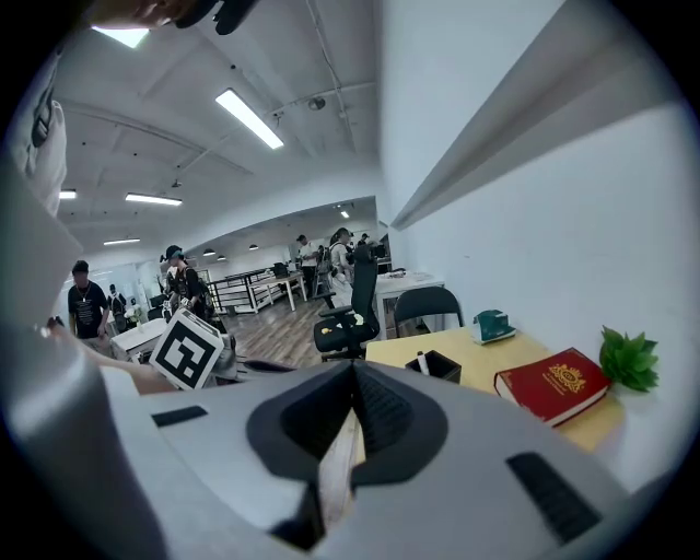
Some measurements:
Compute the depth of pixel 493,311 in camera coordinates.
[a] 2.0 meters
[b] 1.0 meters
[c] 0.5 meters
[c] 0.5 meters
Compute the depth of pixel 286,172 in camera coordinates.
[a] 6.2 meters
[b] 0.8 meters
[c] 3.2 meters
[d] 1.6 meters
[c] 3.2 meters
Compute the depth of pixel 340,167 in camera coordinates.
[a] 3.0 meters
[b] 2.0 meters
[a] 3.0 meters
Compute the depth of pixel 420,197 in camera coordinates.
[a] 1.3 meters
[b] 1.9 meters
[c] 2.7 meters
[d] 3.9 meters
[a] 1.3 meters
